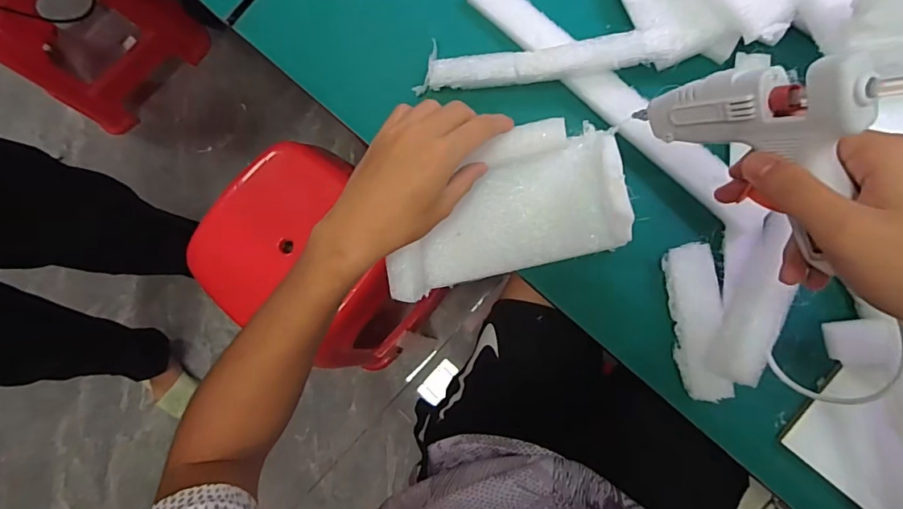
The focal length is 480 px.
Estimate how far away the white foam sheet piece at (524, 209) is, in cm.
39.1
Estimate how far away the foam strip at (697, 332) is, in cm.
38.6
